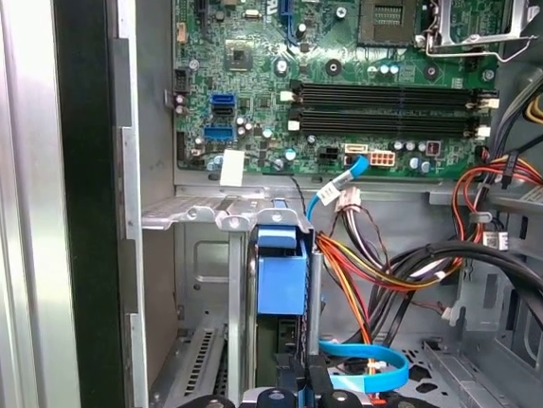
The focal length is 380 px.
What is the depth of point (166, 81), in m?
0.271
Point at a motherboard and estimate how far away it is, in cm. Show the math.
Position in the image: (310, 84)
Edges: (173, 88), (493, 88)
Span in pixels = 493 - 173 = 320 px
True span ~ 24.3 cm
Depth = focal length * true span / span in pixels = 380 * 24.3 / 320 = 28.9 cm
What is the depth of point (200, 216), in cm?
16.0
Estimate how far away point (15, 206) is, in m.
0.319
